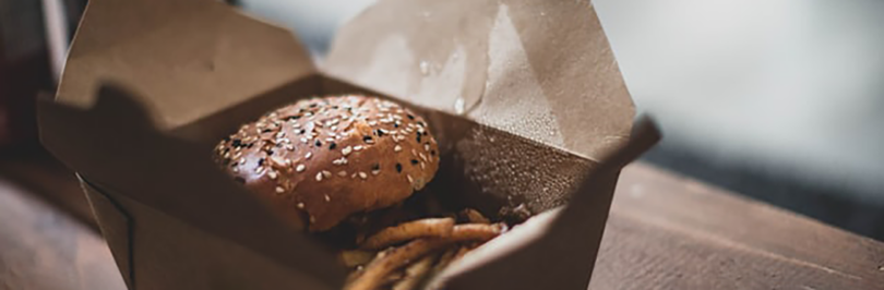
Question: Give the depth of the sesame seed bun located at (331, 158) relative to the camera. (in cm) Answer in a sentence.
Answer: Seen from the camera, the sesame seed bun located at (331, 158) lies at a depth of 51.9 cm.

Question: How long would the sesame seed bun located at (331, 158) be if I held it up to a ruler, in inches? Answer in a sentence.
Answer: The physical length of the sesame seed bun located at (331, 158) comes to roughly 4.0 in.

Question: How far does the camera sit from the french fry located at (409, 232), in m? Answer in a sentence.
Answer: In this image, the depth of the french fry located at (409, 232) is roughly 0.504 m.

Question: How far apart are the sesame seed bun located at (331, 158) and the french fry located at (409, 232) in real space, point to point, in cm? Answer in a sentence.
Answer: The vector from the sesame seed bun located at (331, 158) to the french fry located at (409, 232) has a length of 5.2 cm.

